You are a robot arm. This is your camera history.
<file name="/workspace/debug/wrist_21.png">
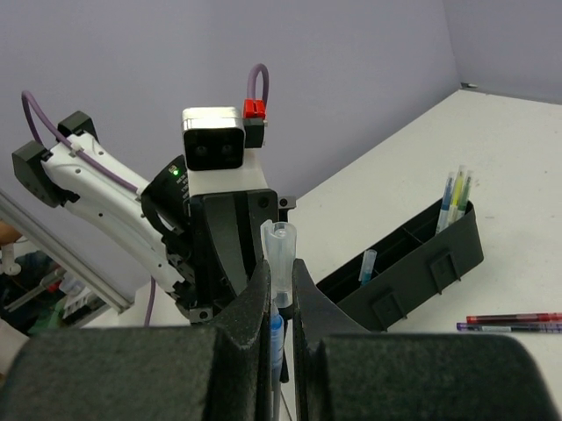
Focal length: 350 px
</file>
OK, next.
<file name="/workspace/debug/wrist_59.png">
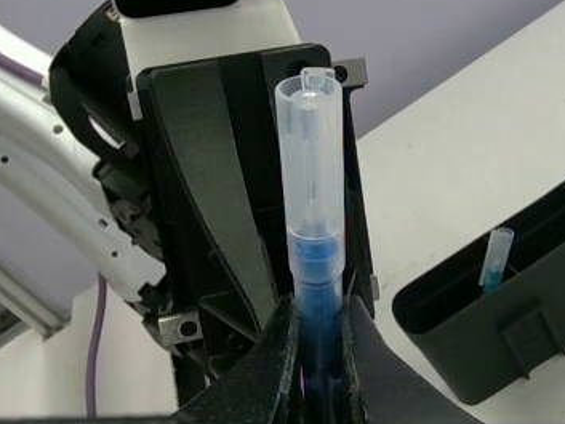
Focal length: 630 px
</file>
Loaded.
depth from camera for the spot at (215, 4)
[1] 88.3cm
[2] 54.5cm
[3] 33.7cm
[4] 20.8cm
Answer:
[4] 20.8cm
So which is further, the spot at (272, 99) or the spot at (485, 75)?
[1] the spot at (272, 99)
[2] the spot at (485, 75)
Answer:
[2] the spot at (485, 75)
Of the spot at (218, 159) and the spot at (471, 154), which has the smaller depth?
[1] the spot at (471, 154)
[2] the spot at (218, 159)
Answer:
[2] the spot at (218, 159)
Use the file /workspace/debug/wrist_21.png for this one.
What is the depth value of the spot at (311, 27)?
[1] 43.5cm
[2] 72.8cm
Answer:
[2] 72.8cm
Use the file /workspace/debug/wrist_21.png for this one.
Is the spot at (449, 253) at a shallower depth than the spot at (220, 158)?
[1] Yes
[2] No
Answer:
[2] No
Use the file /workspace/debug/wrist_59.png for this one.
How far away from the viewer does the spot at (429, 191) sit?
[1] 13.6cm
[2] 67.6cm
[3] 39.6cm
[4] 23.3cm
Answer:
[2] 67.6cm
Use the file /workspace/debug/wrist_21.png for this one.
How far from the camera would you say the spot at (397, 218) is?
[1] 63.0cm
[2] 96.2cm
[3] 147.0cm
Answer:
[1] 63.0cm
